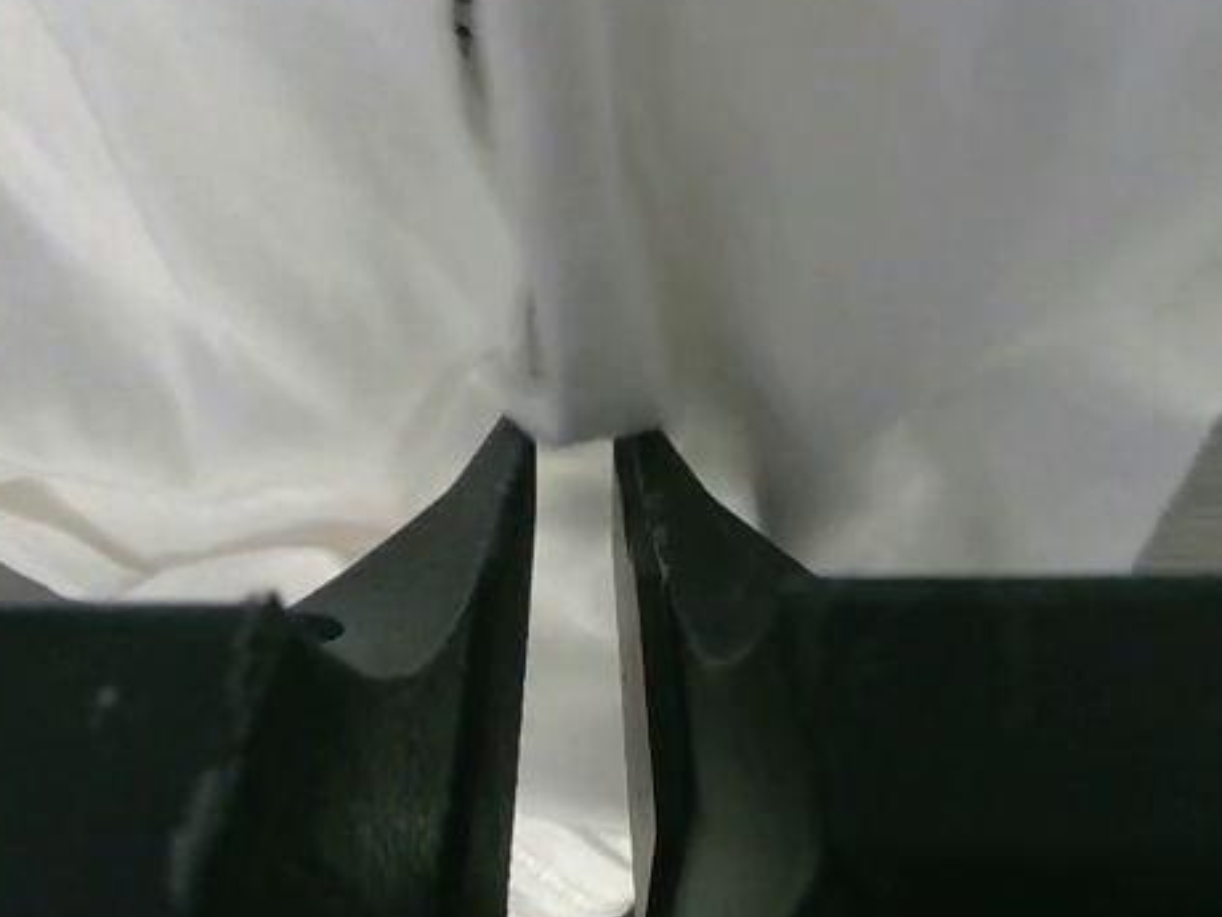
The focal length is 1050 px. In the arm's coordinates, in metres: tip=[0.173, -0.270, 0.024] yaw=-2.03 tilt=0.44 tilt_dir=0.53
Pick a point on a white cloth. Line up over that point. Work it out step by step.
White cloth: pixel (962, 25)
Spot straight below the gripper: (579, 436)
Gap right in the image ≈ 0.038 m
Gap up in the image ≈ 0.065 m
Image right, in the arm's axes = (cos(yaw), sin(yaw)) = (cos(-2.03), sin(-2.03)) = (-0.443, -0.896)
Image up, in the arm's axes = (-sin(yaw), cos(yaw)) = (0.896, -0.443)
Move = gap right * image right + gap up * image up = 0.038 * (-0.443, -0.896) + 0.065 * (0.896, -0.443) = (0.041, -0.063) m
New position = tip + move = (0.173, -0.270) + (0.041, -0.063) = (0.214, -0.333) m
Distance to move = sqrt(0.041^2 + (-0.063)^2) = 0.075 m
Lined up already (within 0.02 m)? 0.075 >= 0.02, so no
